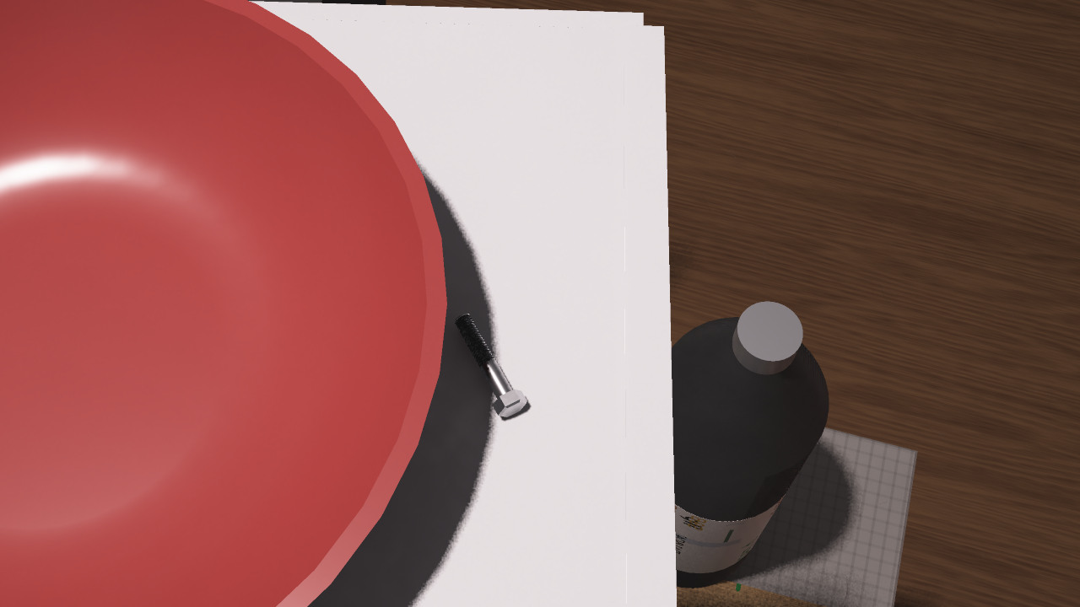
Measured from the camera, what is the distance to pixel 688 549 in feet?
2.52

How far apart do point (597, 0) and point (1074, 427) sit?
1022 millimetres

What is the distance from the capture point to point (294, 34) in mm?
214

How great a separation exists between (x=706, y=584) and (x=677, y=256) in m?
1.17

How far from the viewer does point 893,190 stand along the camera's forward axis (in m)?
2.04

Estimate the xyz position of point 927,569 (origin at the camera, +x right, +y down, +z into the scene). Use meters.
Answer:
(0.533, 0.366, 1.775)

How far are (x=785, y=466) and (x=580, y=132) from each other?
1.426 ft

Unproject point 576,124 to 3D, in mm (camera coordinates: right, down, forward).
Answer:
(7, -33, 238)

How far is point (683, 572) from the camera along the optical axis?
81.7 cm

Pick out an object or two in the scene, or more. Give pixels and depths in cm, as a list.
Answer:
- bottle (738,433): 62.4 cm

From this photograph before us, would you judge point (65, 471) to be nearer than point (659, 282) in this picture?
Yes

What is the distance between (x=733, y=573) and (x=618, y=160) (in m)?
0.67

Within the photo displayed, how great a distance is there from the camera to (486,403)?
21.4 centimetres

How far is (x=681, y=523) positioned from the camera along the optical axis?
2.404 feet

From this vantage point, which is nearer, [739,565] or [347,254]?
[347,254]

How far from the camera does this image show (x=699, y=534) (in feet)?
2.42

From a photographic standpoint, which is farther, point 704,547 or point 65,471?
point 704,547

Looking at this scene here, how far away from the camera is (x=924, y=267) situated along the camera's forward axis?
1.98 metres
